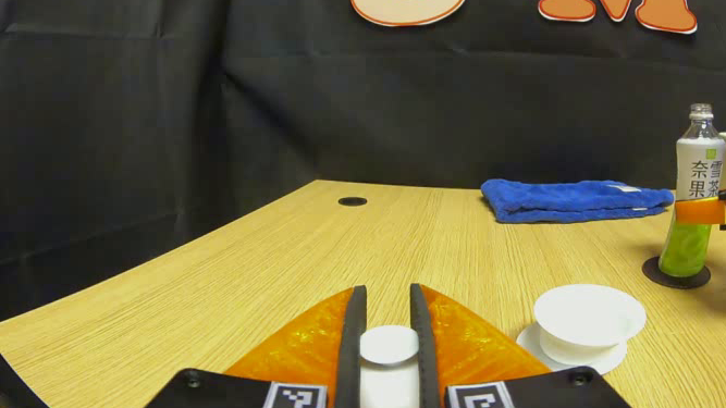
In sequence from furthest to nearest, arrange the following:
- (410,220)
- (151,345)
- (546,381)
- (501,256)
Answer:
(410,220), (501,256), (151,345), (546,381)

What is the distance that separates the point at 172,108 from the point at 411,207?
53.8 cm

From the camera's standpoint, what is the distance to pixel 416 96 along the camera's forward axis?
0.720m

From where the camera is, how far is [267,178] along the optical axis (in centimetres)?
94.5

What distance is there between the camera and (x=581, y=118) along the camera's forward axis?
0.606m

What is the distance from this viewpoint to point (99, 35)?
415 mm

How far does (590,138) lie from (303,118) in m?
0.681

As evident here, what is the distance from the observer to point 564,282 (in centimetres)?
37.1

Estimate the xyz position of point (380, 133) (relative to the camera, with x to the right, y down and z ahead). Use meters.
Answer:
(0.040, -0.183, 0.781)

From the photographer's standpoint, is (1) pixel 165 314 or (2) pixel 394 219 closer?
(1) pixel 165 314

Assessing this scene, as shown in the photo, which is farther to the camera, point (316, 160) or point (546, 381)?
point (316, 160)

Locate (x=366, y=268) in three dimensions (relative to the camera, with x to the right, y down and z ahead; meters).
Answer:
(0.003, 0.095, 0.445)

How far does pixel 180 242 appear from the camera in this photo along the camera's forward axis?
2.181 ft

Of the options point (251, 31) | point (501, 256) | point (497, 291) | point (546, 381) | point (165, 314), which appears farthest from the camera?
point (251, 31)

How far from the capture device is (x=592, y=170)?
0.640 meters

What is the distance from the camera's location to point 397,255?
0.484 m

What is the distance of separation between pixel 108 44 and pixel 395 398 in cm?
69.2

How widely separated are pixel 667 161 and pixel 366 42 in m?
0.780

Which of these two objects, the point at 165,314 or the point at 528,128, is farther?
the point at 528,128

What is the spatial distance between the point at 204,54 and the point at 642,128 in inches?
39.99

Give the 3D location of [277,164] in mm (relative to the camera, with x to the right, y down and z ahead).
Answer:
(-233, -114, 918)

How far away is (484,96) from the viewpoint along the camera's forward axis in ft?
2.186

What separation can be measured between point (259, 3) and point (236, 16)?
0.081m
